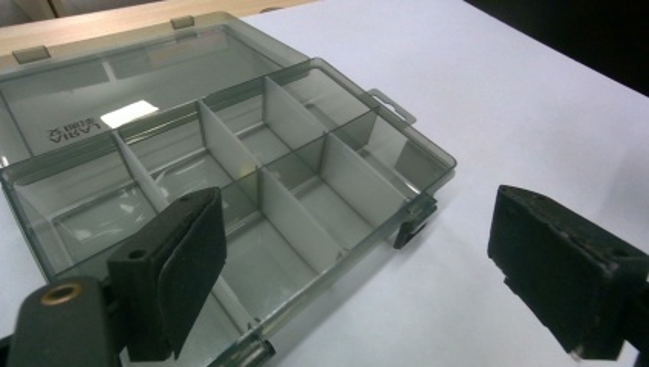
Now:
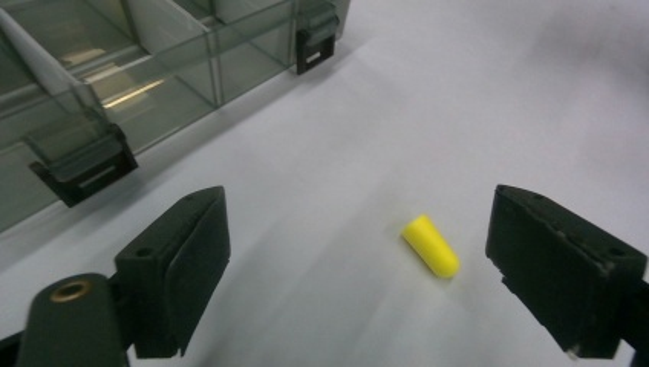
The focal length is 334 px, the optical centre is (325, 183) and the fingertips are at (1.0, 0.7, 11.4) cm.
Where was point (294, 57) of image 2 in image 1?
[395, 237]
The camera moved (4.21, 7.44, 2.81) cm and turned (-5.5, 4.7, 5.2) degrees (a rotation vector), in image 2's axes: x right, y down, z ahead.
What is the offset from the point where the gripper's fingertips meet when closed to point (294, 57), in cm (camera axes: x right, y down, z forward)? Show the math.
Same point in image 1: (395, 237)
Lens distortion: small
Without the rotation = (395, 237) rotated by (5.5, -4.7, -5.2) degrees = (369, 199)
Shift in y = 199 - 57 = 142 px
Pixels from centre = 199 - 183 = 16 px
Depth = (focal length * move down - pixels from centre * move ahead) / shift = (334 * 7.44 - 16 * 2.81) / 142 = (2484.96 - 44.96) / 142 = 2440 / 142 = 17.2 cm
Right of the camera = (x - centre x) * depth / focal length = (294 - 325) * 17.2 / 334 = -1.6 cm
Down from the camera = (y - centre y) * depth / focal length = (57 - 183) * 17.2 / 334 = -6.5 cm
From the fingertips = (right, down, depth) - fingertips = (-1.6, -6.5, 17.2) - (1.0, 0.7, 11.4) = (-2.6, -7.2, 5.8) cm
Between the fingers? no
